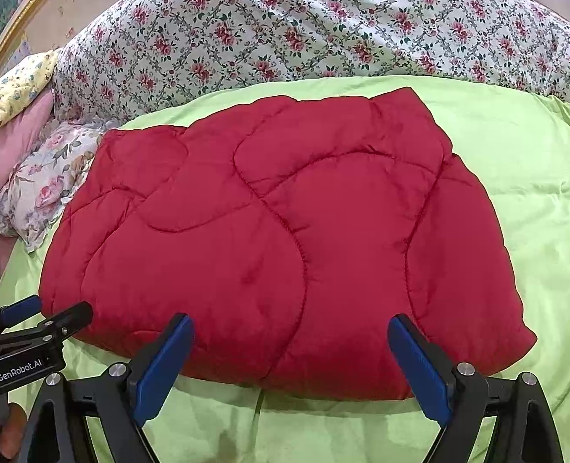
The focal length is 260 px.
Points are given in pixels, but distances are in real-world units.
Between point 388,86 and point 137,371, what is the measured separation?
559 millimetres

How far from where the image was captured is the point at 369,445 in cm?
12.7

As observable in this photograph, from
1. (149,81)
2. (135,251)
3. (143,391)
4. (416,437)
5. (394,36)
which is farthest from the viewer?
(149,81)

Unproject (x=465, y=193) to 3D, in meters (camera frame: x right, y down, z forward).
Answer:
(0.132, -0.030, 0.156)

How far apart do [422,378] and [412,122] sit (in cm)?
22.3

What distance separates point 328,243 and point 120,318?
0.158 m

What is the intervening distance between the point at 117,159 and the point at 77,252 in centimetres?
13.9

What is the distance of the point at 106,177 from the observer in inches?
10.55

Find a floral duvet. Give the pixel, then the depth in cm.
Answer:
(326,27), 39.7 cm

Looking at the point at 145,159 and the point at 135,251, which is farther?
the point at 145,159

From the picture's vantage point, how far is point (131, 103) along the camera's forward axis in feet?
1.737

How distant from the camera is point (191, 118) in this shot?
0.481 meters

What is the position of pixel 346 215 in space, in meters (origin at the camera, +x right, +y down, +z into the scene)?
(0.039, -0.010, 0.163)

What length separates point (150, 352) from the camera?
0.250ft

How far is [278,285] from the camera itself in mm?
145

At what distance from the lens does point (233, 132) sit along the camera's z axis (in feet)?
0.847

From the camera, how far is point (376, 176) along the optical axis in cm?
18.2

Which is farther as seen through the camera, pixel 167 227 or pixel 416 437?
pixel 167 227
